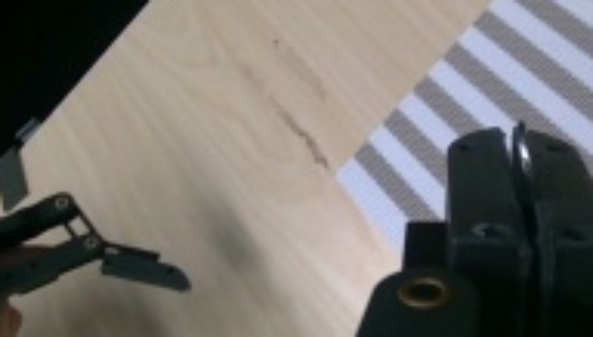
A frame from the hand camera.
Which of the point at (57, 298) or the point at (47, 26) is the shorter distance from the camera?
The point at (57, 298)
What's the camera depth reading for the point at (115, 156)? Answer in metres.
0.459 m
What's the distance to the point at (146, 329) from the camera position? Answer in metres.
0.400 m
